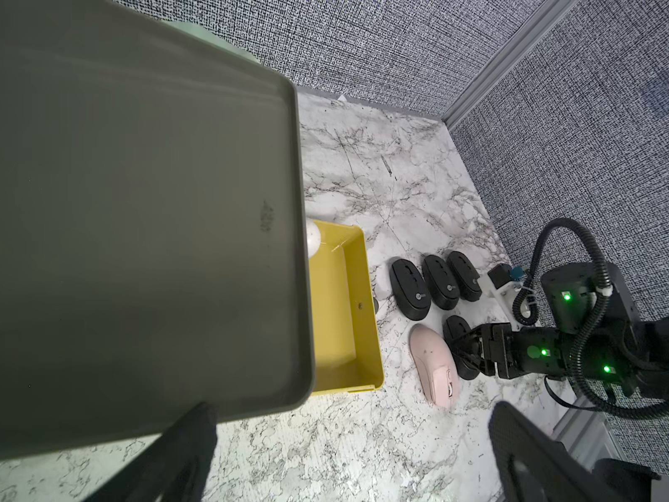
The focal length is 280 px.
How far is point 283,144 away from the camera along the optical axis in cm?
17.5

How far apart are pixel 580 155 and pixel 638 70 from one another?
0.492ft

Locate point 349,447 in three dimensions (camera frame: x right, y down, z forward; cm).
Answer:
(1.8, 21.8, 32.8)

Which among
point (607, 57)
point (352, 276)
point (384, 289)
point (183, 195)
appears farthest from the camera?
point (607, 57)

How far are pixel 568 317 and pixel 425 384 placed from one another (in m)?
0.198

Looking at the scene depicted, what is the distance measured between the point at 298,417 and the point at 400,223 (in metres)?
0.343

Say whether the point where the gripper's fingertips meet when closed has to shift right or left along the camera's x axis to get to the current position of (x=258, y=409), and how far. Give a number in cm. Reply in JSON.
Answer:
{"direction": "left", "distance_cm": 3.7}

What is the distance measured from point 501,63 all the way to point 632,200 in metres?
0.411

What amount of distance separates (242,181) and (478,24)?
2.306 feet

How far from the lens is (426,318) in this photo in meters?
0.461

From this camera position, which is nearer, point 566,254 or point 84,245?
point 84,245

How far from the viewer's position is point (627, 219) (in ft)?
1.700

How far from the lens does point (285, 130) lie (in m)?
0.179

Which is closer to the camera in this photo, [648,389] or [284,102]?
[284,102]

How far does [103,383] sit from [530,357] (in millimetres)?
406

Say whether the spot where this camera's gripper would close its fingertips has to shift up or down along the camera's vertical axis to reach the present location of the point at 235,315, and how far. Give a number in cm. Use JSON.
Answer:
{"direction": "up", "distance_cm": 2.3}

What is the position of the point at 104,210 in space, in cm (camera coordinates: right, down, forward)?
(-9.6, -1.6, 12.1)

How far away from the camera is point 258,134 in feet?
0.553

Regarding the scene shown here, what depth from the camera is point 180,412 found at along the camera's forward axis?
0.364 feet

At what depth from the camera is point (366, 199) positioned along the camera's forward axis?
499mm

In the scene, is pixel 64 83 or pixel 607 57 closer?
pixel 64 83

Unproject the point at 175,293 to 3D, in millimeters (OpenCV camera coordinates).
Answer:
(-68, 17, 123)

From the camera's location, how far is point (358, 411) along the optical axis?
349mm

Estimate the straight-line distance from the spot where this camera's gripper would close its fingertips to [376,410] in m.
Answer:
0.306

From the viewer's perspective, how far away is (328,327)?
0.371 metres

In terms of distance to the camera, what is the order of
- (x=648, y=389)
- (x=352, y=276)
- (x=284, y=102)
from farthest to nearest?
(x=352, y=276) → (x=648, y=389) → (x=284, y=102)

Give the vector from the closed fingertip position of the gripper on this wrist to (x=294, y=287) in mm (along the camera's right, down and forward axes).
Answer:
(-24, -34, 52)
